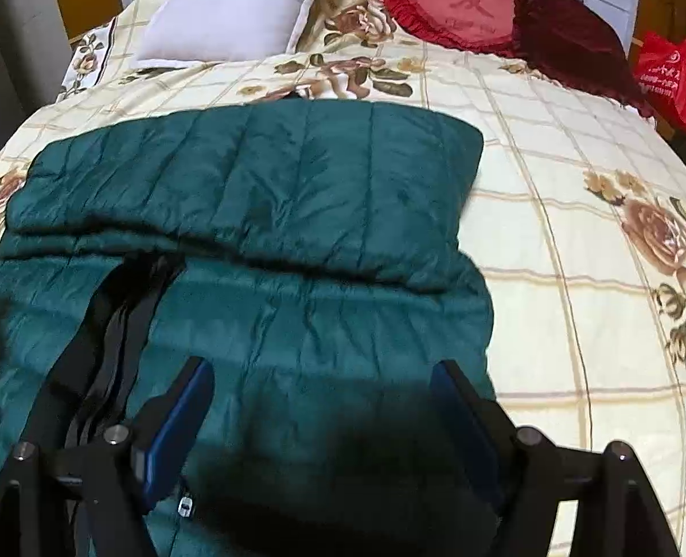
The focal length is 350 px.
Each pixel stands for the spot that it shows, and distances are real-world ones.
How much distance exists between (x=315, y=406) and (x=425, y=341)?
0.07 metres

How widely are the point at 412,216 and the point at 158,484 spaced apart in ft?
0.59

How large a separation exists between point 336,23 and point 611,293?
85.5 cm

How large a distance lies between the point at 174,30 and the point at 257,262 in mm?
726

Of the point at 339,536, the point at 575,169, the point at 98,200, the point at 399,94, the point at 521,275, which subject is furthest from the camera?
the point at 399,94

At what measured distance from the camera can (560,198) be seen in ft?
0.98

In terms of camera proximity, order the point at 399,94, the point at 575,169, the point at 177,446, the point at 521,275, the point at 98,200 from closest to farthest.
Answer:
the point at 177,446 < the point at 98,200 < the point at 521,275 < the point at 575,169 < the point at 399,94

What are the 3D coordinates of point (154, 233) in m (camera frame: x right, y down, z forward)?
(-0.120, -0.029, 0.201)

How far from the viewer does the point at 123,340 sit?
17.9 centimetres

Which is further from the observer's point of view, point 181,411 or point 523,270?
point 523,270

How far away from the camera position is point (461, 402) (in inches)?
3.63

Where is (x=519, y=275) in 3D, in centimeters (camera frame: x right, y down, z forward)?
(13.3, -0.2, 24.0)

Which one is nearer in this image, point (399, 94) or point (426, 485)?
point (426, 485)

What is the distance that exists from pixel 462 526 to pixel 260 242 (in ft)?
0.60

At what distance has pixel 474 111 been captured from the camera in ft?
1.35

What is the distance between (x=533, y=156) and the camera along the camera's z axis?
34.5 cm

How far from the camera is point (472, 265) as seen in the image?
20.7cm

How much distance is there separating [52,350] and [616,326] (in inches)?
15.89

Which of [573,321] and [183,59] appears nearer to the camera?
[573,321]

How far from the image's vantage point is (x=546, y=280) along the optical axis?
0.774ft

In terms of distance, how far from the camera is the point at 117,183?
0.20 metres

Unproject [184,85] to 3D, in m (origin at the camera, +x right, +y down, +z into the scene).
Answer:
(-0.283, -0.353, 0.521)

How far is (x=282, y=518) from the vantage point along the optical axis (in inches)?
4.96
